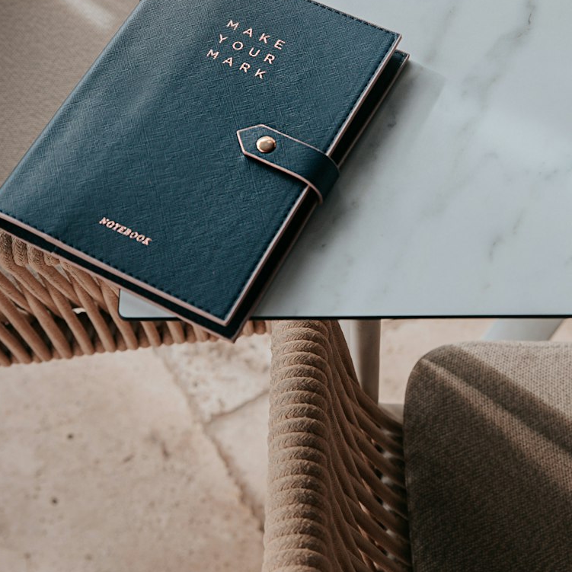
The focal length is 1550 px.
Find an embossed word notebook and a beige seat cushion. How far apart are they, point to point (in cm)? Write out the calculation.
Embossed word notebook: at (202, 141), depth ~ 95.0 cm
Beige seat cushion: at (0, 11), depth ~ 133.8 cm
Difference in the image plane ~ 20.6 cm
Depth difference = 133.8 - 95.0 = 38.8 cm
Straight-line distance = sqrt(difference in the image plane**2 + depth difference**2) = sqrt(20.6**2 + 38.8**2) = 43.9 cm
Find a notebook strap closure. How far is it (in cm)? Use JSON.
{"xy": [289, 156], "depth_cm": 93.8}
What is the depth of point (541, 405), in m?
1.11
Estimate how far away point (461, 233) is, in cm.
93.8
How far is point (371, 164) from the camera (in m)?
0.96
